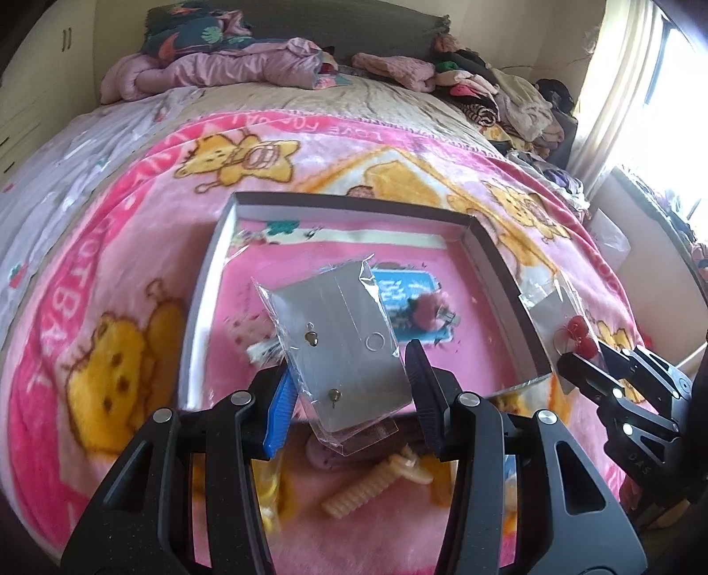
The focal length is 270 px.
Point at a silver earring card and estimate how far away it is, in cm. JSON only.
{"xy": [341, 350], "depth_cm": 9.6}
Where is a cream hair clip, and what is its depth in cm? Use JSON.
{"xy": [376, 487], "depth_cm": 14.2}
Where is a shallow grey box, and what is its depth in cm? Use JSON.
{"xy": [354, 205], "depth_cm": 30.4}
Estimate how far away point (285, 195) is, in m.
0.282
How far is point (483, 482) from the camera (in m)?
0.044
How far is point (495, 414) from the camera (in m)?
0.067
